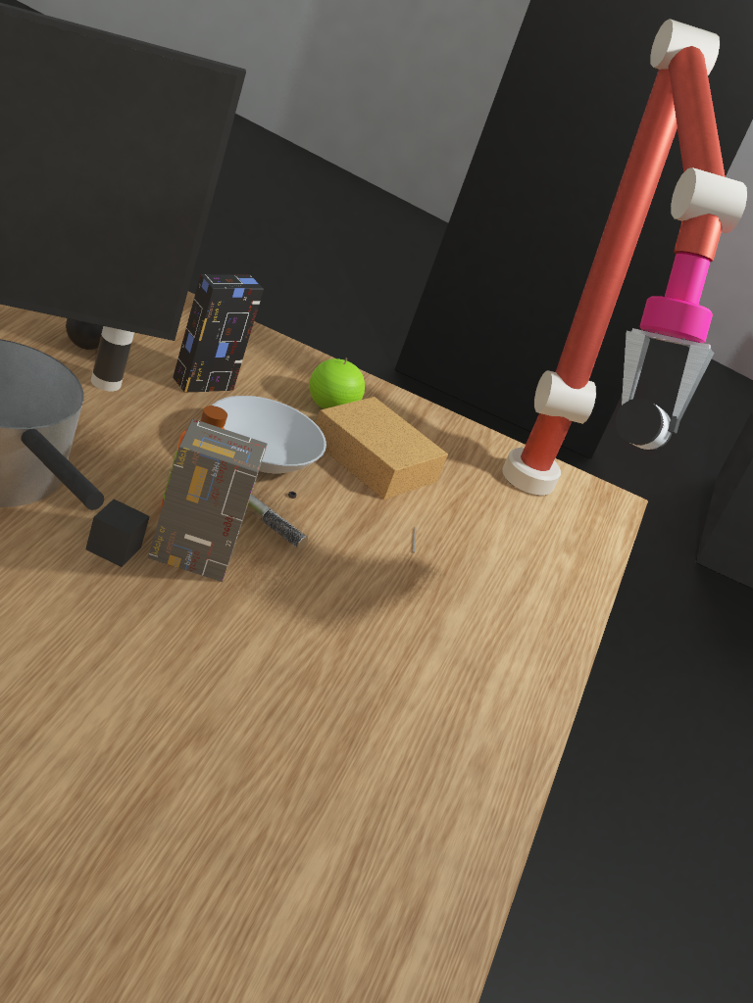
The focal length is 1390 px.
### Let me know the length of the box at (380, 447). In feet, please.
Roughly 0.6 feet

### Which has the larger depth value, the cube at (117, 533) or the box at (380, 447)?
The box

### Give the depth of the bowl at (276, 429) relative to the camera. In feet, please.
Roughly 6.4 feet

